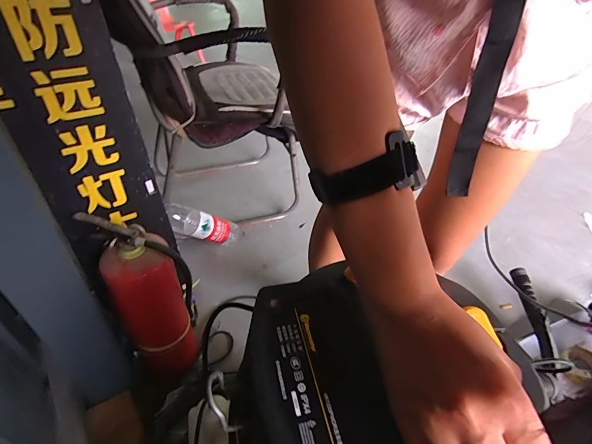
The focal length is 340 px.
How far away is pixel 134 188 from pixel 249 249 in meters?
0.560

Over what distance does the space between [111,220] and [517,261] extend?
1.267 meters

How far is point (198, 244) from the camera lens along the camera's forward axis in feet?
3.628

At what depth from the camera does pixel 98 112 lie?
0.542 m

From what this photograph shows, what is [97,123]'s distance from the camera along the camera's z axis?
0.550 meters

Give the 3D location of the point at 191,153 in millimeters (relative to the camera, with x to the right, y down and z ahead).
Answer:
(-436, -284, 1418)

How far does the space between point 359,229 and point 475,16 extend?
308mm

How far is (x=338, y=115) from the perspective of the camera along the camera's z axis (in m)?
0.201

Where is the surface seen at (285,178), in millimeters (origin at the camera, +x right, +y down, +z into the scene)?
(-46, -189, 1493)

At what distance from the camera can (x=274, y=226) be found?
4.145 feet

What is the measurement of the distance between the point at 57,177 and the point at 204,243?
587 mm

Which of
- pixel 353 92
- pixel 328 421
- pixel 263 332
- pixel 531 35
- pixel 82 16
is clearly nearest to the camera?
pixel 353 92

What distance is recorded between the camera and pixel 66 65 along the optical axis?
1.591 ft

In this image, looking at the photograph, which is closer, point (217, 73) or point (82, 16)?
point (82, 16)

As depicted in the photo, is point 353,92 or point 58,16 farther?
point 58,16

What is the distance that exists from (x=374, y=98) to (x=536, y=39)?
0.310m

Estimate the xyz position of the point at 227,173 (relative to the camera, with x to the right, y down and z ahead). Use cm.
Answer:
(-29.4, -20.9, 146.6)

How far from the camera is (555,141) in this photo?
465 mm

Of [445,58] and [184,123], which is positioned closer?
[445,58]

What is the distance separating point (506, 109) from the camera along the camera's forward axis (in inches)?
17.35

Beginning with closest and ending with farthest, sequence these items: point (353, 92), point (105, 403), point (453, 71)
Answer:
point (353, 92) → point (453, 71) → point (105, 403)

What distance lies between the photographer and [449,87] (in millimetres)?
445

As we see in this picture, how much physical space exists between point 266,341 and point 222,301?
2.372 ft
